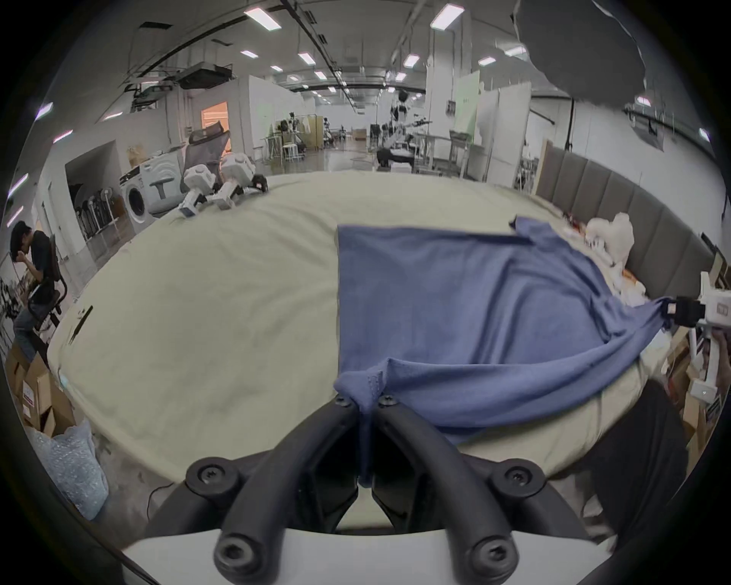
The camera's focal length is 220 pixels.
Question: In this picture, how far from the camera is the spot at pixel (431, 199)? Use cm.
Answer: 63.2 centimetres

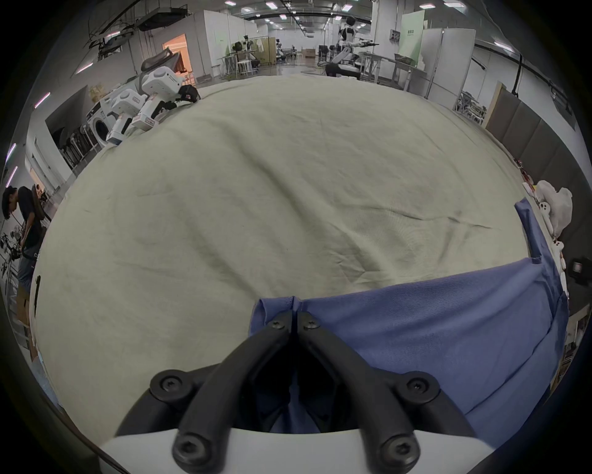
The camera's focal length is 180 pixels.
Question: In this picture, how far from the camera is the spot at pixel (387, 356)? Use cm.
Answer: 8.5 centimetres

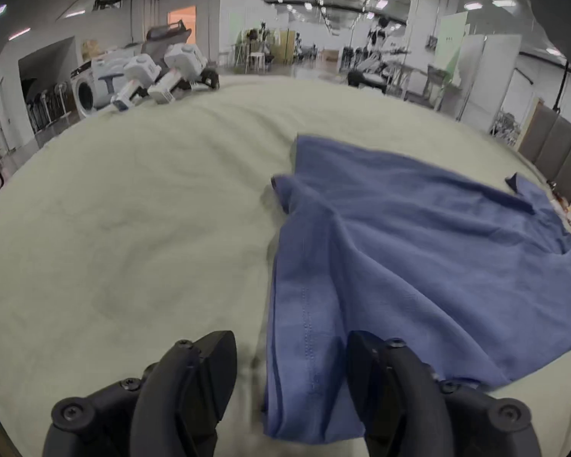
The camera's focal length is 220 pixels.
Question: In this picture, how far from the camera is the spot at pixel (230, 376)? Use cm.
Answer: 9.5 centimetres

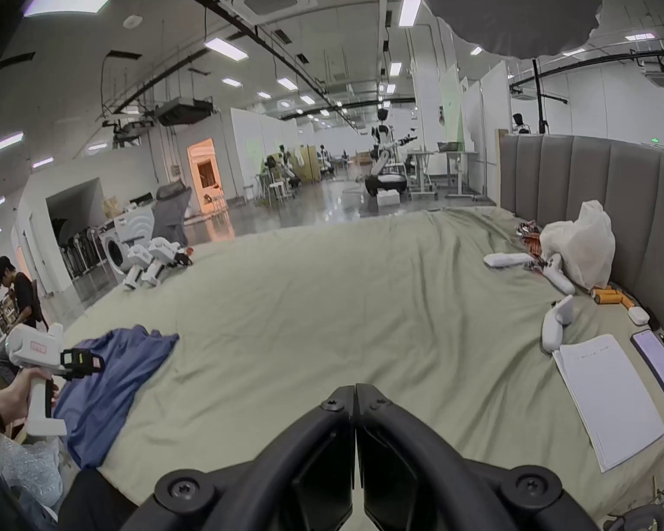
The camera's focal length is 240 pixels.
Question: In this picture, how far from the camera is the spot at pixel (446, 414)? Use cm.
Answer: 24.1 centimetres

